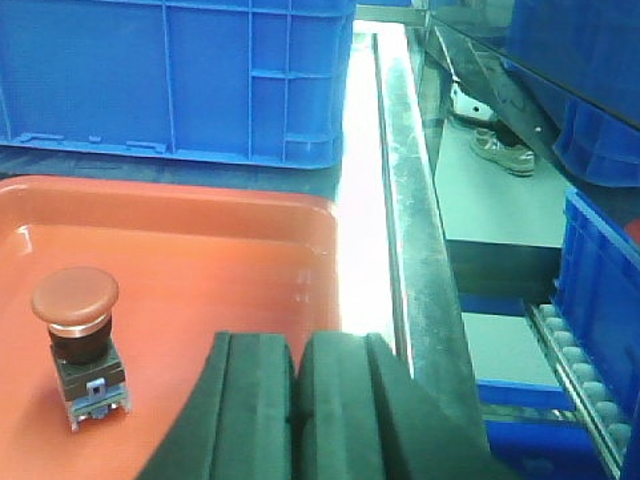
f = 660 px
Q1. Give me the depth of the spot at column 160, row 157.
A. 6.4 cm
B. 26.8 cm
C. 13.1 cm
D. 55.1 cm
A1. D.

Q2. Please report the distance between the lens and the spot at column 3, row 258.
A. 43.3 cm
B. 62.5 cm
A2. A.

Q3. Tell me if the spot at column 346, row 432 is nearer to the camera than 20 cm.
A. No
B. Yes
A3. B.

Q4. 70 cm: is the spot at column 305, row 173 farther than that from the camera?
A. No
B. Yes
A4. A.

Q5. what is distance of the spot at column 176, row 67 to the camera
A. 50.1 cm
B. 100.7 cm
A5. A.

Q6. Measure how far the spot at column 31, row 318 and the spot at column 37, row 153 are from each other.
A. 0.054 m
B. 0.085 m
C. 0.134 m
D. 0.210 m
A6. D.

